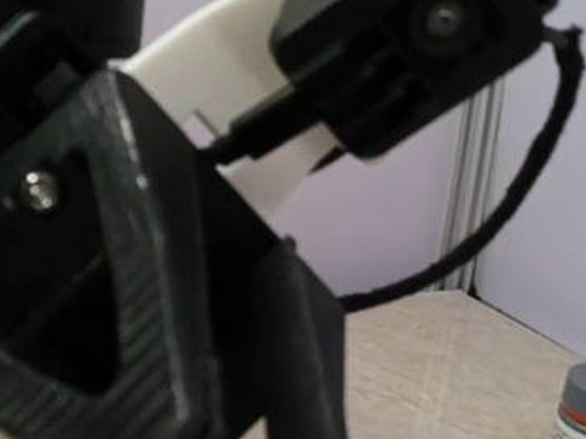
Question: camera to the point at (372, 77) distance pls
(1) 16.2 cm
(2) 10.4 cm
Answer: (1) 16.2 cm

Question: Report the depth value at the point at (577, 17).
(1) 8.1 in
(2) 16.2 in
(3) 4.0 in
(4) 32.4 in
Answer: (4) 32.4 in

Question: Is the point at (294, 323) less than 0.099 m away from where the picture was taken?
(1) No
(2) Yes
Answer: (1) No

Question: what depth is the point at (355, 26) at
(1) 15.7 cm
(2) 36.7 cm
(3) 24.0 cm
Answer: (1) 15.7 cm

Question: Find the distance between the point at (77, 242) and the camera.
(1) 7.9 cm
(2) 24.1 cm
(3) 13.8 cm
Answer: (3) 13.8 cm

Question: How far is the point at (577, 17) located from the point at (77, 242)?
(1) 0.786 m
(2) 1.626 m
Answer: (1) 0.786 m

